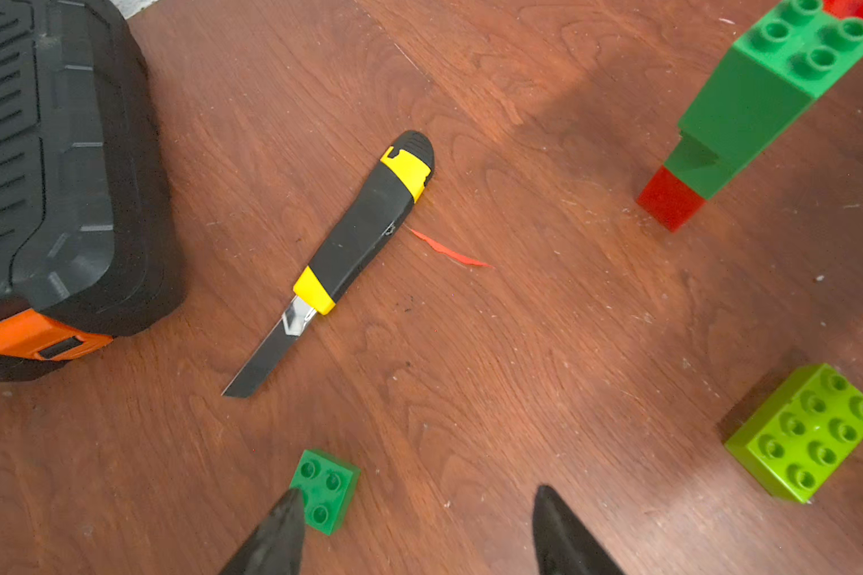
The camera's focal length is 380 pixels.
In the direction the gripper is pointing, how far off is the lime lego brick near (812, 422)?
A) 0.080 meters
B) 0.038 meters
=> A)
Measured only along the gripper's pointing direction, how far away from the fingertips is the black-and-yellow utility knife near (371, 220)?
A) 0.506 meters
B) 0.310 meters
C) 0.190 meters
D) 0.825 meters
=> C)
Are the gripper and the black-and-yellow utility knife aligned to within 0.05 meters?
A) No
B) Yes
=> B)
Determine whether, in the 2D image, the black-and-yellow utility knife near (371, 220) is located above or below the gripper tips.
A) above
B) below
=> A)
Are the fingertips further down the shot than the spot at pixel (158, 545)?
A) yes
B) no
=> B)
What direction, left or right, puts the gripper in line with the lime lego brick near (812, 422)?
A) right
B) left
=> A)
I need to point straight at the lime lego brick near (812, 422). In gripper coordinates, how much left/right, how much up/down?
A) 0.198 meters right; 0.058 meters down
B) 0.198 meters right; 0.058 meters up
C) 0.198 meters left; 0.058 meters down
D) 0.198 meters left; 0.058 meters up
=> A)
